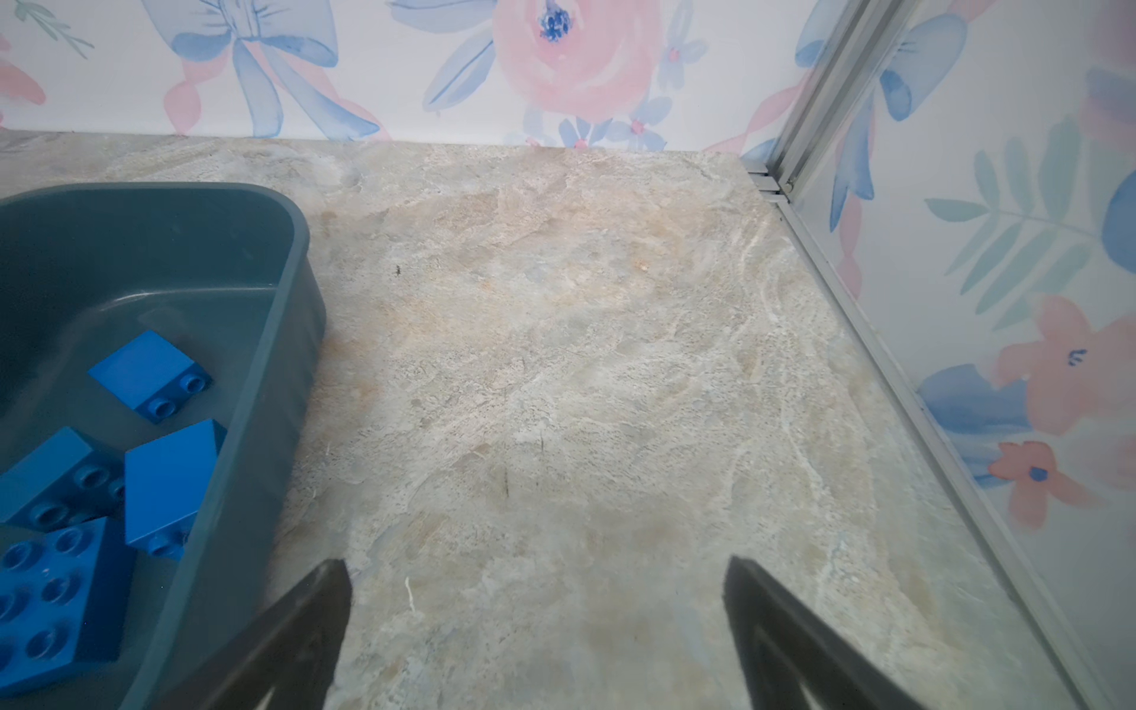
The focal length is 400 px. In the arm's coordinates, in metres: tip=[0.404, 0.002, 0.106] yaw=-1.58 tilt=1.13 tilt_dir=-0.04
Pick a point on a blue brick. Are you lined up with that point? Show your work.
Blue brick: pixel (171, 464)
Going straight down, the gripper lands at: (522, 626)
Offset right in the picture: about -0.145 m
Offset up in the picture: about 0.049 m
Picture right, in the arm's axes = (cos(yaw), sin(yaw)) = (cos(-1.58), sin(-1.58)) = (-0.009, -1.000)
Picture up, in the arm's axes = (-sin(yaw), cos(yaw)) = (1.000, -0.009)
Move = offset right * picture right + offset up * picture up = -0.145 * (-0.009, -1.000) + 0.049 * (1.000, -0.009) = (0.050, 0.145) m
Goal = tip + move = (0.404, 0.002) + (0.050, 0.145) = (0.454, 0.147) m
Distance to move = sqrt(0.050^2 + 0.145^2) = 0.153 m
Lined up (within 0.02 m)? 0.153 >= 0.02, so no
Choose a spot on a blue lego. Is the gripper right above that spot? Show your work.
Blue lego: pixel (151, 376)
Going straight down, the gripper lands at: (522, 626)
Offset right in the picture: about -0.189 m
Offset up in the picture: about 0.098 m
Picture right, in the arm's axes = (cos(yaw), sin(yaw)) = (cos(-1.58), sin(-1.58)) = (-0.009, -1.000)
Picture up, in the arm's axes = (-sin(yaw), cos(yaw)) = (1.000, -0.009)
Move = offset right * picture right + offset up * picture up = -0.189 * (-0.009, -1.000) + 0.098 * (1.000, -0.009) = (0.100, 0.188) m
Goal = tip + move = (0.404, 0.002) + (0.100, 0.188) = (0.504, 0.190) m
Distance to move = sqrt(0.100^2 + 0.188^2) = 0.213 m
Lined up (within 0.02 m)? 0.213 >= 0.02, so no
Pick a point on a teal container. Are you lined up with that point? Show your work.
Teal container: pixel (183, 260)
Going straight down, the gripper lands at: (522, 626)
Offset right in the picture: about -0.203 m
Offset up in the picture: about 0.167 m
Picture right, in the arm's axes = (cos(yaw), sin(yaw)) = (cos(-1.58), sin(-1.58)) = (-0.009, -1.000)
Picture up, in the arm's axes = (-sin(yaw), cos(yaw)) = (1.000, -0.009)
Move = offset right * picture right + offset up * picture up = -0.203 * (-0.009, -1.000) + 0.167 * (1.000, -0.009) = (0.169, 0.201) m
Goal = tip + move = (0.404, 0.002) + (0.169, 0.201) = (0.573, 0.203) m
Distance to move = sqrt(0.169^2 + 0.201^2) = 0.263 m
Lined up (within 0.02 m)? 0.263 >= 0.02, so no
